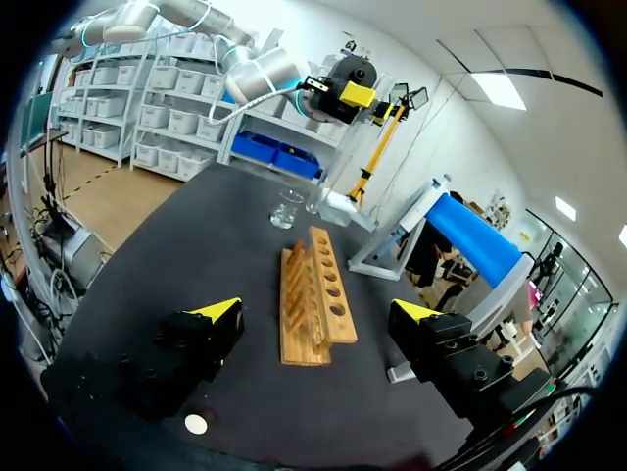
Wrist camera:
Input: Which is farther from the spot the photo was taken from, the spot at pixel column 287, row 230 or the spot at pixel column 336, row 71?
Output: spot at pixel column 287, row 230
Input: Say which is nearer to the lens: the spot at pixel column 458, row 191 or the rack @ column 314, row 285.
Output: rack @ column 314, row 285
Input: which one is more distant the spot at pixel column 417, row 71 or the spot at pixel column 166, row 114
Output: spot at pixel column 417, row 71
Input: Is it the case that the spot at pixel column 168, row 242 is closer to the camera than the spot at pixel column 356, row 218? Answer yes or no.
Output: yes
